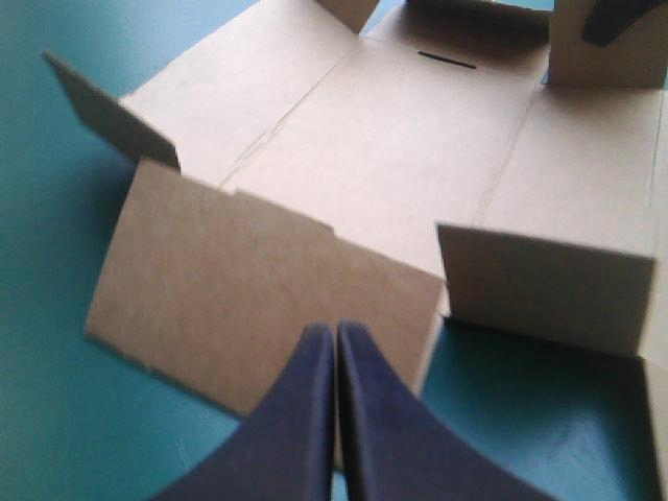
range to the point at <442, 61>	49 cm
the point at <141, 338> camera distance	29 cm
distance from camera to the point at <440, 157>	40 cm
measured depth of the point at <459, 92>	46 cm
